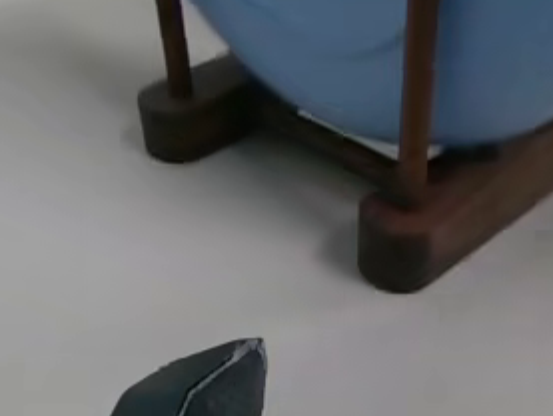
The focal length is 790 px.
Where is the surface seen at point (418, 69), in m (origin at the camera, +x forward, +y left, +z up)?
(0.180, -0.032, 0.031)

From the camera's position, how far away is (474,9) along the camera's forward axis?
0.557 ft

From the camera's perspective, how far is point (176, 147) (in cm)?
25.8

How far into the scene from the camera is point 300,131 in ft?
0.836

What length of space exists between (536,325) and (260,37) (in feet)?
0.362

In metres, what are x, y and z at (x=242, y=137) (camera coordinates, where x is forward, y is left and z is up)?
(0.270, 0.010, 0.023)

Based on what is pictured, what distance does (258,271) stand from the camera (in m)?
0.216

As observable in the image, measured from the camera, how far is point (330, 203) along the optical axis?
0.240 meters

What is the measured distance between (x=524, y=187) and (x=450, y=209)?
0.114 ft

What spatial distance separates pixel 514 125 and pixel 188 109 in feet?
0.342

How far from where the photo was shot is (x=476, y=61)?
0.178 metres

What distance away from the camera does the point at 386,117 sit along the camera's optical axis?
8.28 inches

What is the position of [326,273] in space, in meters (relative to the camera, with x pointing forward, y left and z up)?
(0.214, -0.014, -0.018)

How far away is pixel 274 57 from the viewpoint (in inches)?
9.05

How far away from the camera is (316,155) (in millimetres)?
262
